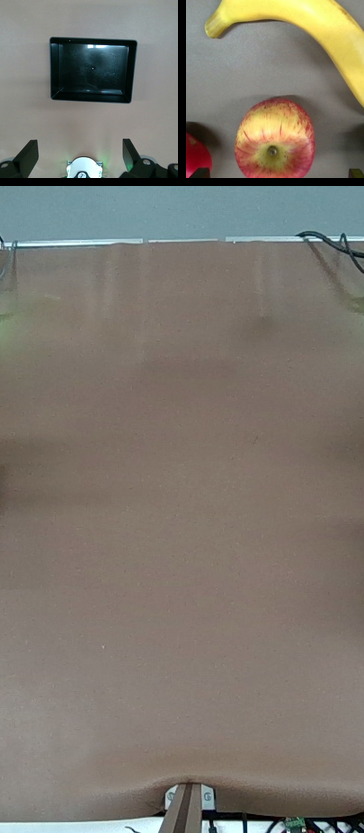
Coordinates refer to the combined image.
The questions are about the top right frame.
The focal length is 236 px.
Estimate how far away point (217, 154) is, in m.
0.257
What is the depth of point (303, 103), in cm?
24.1
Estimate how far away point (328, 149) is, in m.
0.249
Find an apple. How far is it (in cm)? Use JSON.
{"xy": [274, 141], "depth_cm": 18.3}
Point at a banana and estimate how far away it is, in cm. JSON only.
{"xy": [323, 36], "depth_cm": 19.2}
